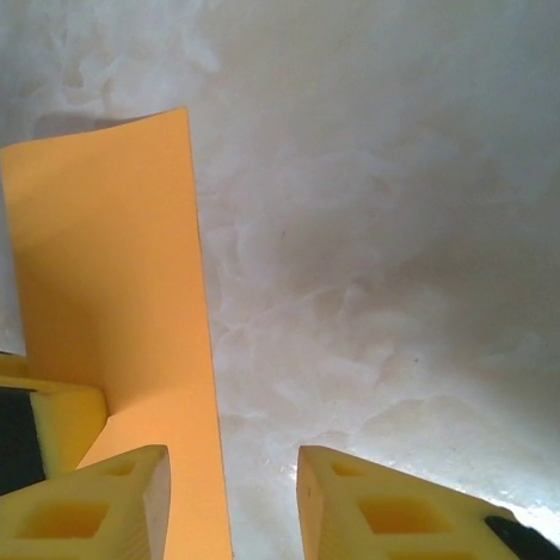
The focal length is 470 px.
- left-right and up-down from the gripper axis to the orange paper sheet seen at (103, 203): Left 5.0 cm, then up 2.4 cm
